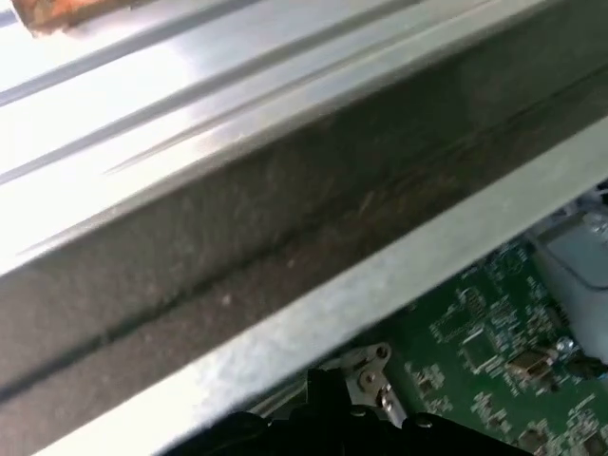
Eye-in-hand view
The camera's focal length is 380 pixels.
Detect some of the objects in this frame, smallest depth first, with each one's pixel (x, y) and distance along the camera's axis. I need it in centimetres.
1. silver metal bracket: [363, 369], 17.4 cm
2. green circuit board: [485, 351], 18.9 cm

